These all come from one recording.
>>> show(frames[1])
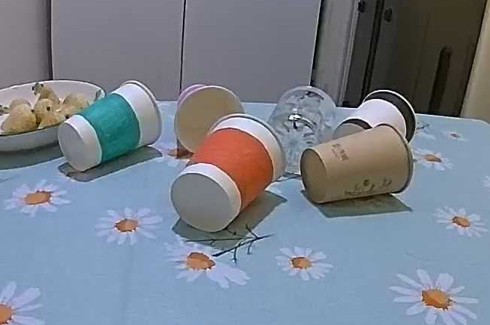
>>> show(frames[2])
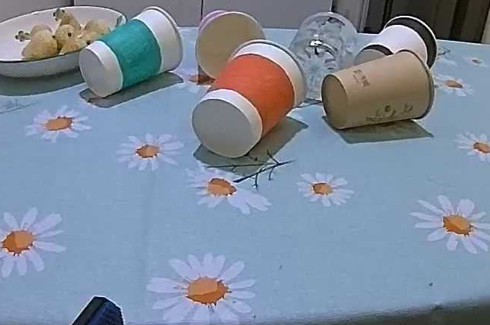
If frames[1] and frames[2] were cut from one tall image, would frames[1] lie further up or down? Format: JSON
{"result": "up"}
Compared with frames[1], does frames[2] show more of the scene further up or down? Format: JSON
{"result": "down"}
